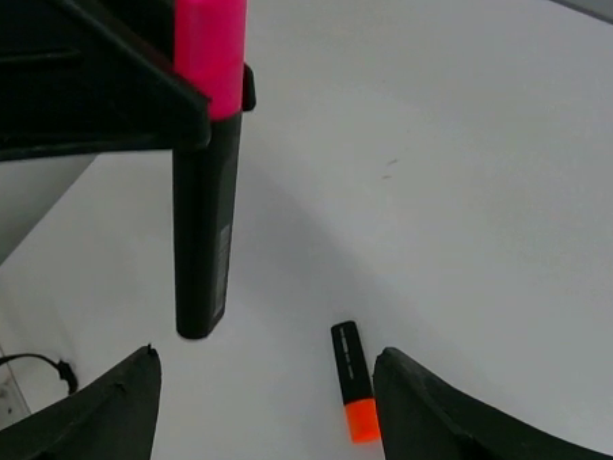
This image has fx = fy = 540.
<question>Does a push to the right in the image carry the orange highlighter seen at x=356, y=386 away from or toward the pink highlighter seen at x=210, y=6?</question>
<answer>away from</answer>
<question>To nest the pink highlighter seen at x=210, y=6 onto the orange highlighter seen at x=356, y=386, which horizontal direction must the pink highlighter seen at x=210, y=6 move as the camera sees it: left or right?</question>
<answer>right</answer>
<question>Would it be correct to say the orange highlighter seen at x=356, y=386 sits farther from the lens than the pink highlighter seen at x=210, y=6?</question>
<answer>yes</answer>
